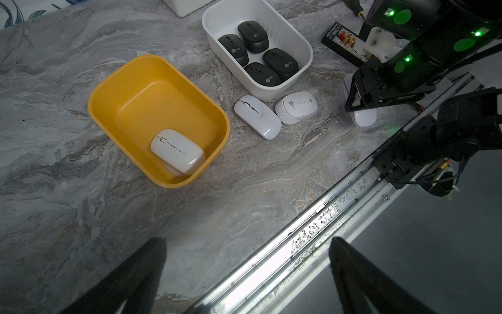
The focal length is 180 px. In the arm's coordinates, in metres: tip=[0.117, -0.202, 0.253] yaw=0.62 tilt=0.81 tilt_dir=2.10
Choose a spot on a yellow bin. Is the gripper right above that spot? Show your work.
Yellow bin: at (147, 99)
Spot straight below the gripper: (236, 224)
Error right in the picture ≈ -0.199 m
Error up in the picture ≈ 0.241 m
Picture right, in the arm's axes = (cos(yaw), sin(yaw)) = (cos(0.62), sin(0.62)) = (0.814, 0.581)
Picture up, in the arm's axes = (-sin(yaw), cos(yaw)) = (-0.581, 0.814)
Move = error right × picture right + error up × picture up = -0.199 × (0.814, 0.581) + 0.241 × (-0.581, 0.814) = (-0.302, 0.081) m
Target = tip + move = (0.117, -0.202) + (-0.302, 0.081) = (-0.185, -0.121) m
Length of the move = √((-0.302)² + 0.081²) = 0.313 m
Lined up (within 0.02 m)? 0.313 ≥ 0.02, so no
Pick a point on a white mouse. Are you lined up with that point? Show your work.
White mouse: at (253, 111)
Spot straight below the gripper: (236, 224)
Error right in the picture ≈ 0.032 m
Error up in the picture ≈ 0.209 m
Picture right, in the arm's axes = (cos(yaw), sin(yaw)) = (cos(0.62), sin(0.62)) = (0.814, 0.581)
Picture up, in the arm's axes = (-sin(yaw), cos(yaw)) = (-0.581, 0.814)
Move = error right × picture right + error up × picture up = 0.032 × (0.814, 0.581) + 0.209 × (-0.581, 0.814) = (-0.095, 0.189) m
Target = tip + move = (0.117, -0.202) + (-0.095, 0.189) = (0.022, -0.013) m
Length of the move = √((-0.095)² + 0.189²) = 0.212 m
Lined up (within 0.02 m)? 0.212 ≥ 0.02, so no
